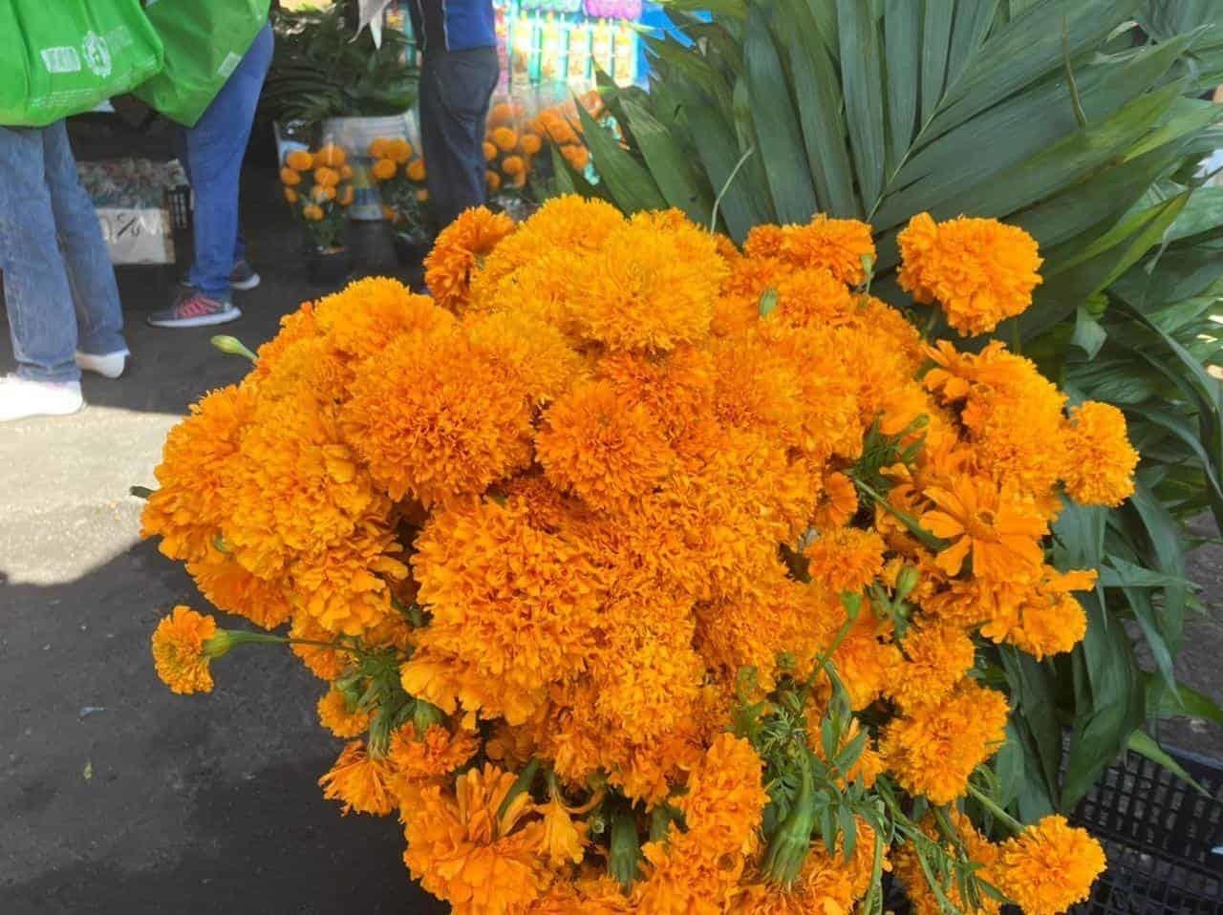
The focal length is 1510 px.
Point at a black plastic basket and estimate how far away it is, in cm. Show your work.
Pixel: (180, 221)
Endpoints: (178, 185), (182, 262)
Size in the image = √((182 − 178)² + (262 − 185)²) = 77 px
Real size ≈ 25.5 cm
Depth = focal length × real size ÷ size in the image = 1510 × 25.5 ÷ 77 = 500.1 cm
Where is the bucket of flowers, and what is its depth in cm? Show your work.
Pixel: (321, 208)
Endpoints: (313, 152), (331, 286)
Size in the image = √((331 − 313)² + (286 − 152)²) = 135 px
Real size ≈ 43.4 cm
Depth = focal length × real size ÷ size in the image = 1510 × 43.4 ÷ 135 = 485.4 cm
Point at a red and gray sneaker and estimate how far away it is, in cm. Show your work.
Pixel: (195, 312)
Endpoints: (148, 317), (240, 310)
Size in the image = √((240 − 148)² + (317 − 310)²) = 92 px
Real size ≈ 28.2 cm
Depth = focal length × real size ÷ size in the image = 1510 × 28.2 ÷ 92 = 462.8 cm
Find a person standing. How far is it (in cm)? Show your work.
Pixel: (219, 197)
Endpoints: (197, 325), (266, 23)
Size in the image = √((266 − 197)² + (325 − 23)²) = 310 px
Real size ≈ 92.0 cm
Depth = focal length × real size ÷ size in the image = 1510 × 92.0 ÷ 310 = 448.1 cm
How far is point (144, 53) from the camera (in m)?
3.87
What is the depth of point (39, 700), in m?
3.22
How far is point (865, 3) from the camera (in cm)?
248.6
